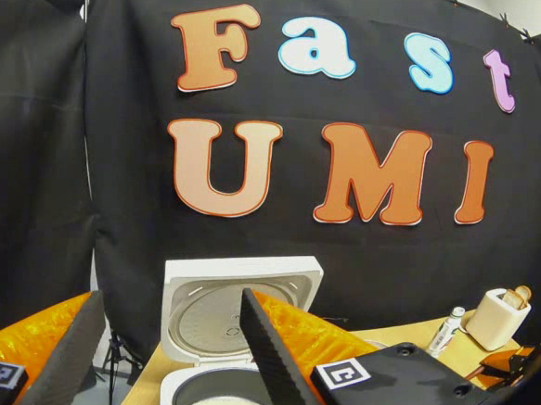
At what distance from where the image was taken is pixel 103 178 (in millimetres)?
803

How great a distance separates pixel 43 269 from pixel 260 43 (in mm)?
939

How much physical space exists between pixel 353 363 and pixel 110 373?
1363 millimetres

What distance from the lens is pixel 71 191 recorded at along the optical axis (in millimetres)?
714

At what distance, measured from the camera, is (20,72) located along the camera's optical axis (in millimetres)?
435

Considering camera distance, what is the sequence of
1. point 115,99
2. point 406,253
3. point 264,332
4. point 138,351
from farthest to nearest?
point 138,351, point 406,253, point 115,99, point 264,332

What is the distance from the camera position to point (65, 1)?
0.53 metres

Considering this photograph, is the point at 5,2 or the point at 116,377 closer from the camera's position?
the point at 5,2

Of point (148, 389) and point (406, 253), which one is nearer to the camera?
point (148, 389)

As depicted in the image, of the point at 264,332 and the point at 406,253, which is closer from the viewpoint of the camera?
the point at 264,332

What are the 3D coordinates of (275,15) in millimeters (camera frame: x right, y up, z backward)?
(62, 607, -715)

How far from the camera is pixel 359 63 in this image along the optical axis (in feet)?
2.46

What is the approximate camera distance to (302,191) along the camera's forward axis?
2.681ft

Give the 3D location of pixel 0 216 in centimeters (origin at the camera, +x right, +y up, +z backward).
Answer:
(-55.5, -5.4, -43.4)

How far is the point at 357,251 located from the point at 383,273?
0.14 metres

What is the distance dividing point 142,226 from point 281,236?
433mm

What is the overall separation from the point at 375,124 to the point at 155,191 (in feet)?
2.26

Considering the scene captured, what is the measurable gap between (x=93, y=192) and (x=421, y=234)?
3.436ft

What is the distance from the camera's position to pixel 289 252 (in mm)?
856

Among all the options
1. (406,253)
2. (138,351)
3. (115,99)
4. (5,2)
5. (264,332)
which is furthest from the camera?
(138,351)

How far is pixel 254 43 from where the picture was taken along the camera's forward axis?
73.2cm

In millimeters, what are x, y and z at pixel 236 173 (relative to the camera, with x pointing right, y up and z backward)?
(-93, 89, -809)

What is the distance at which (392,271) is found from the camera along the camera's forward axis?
0.87 metres
